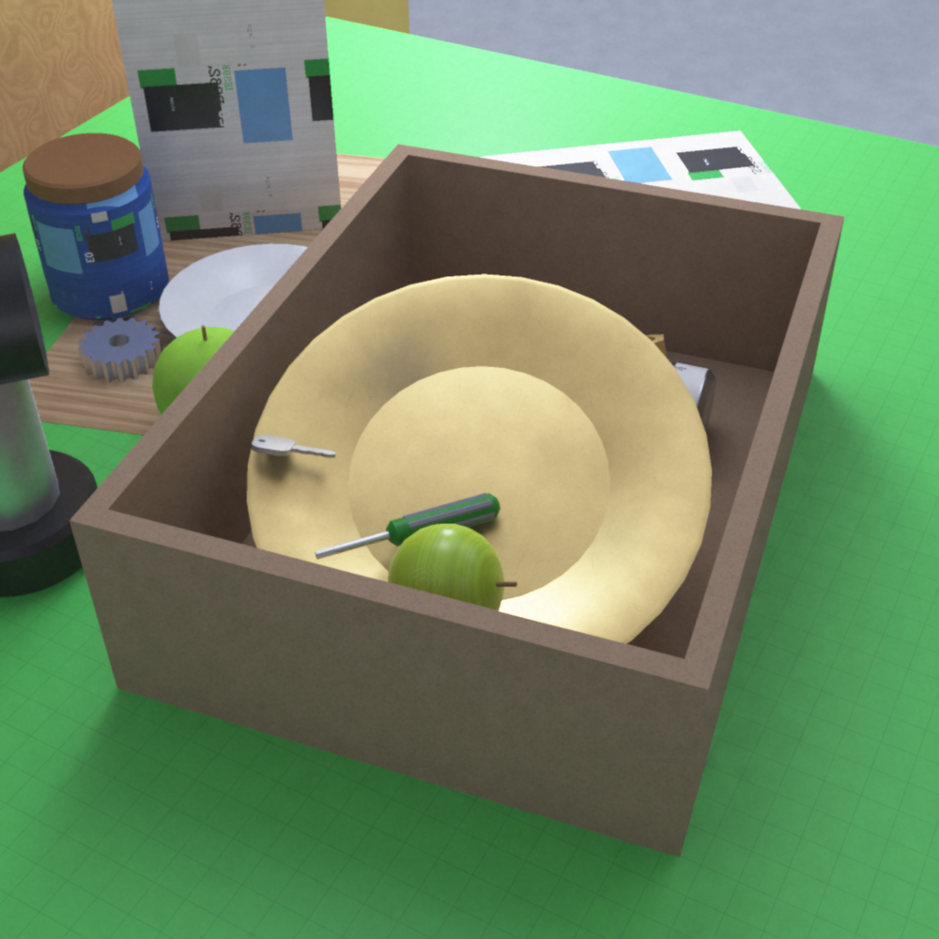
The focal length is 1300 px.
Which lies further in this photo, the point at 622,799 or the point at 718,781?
the point at 718,781

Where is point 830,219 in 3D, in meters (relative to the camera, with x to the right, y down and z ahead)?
(0.224, -0.155, 0.807)

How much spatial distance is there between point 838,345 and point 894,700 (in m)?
0.32

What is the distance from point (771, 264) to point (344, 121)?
501 millimetres

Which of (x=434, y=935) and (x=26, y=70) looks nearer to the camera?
(x=434, y=935)

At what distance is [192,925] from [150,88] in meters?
0.61

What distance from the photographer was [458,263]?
0.92 m

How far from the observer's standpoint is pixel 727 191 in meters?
1.08

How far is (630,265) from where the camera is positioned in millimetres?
870

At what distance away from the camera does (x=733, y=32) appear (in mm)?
3373

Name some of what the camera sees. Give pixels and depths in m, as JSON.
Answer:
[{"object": "plate", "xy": [503, 429], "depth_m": 0.716}, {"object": "jar", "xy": [95, 225], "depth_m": 0.887}]

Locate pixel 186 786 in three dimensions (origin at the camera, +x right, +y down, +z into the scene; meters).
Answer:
(-0.138, 0.155, 0.636)

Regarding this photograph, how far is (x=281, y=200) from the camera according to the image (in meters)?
1.01

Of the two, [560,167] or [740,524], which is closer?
[740,524]

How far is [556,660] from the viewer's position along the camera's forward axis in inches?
21.51

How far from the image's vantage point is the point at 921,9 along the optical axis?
347.7cm

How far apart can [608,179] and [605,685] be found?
0.41 meters

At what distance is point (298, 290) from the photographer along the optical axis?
29.82 inches
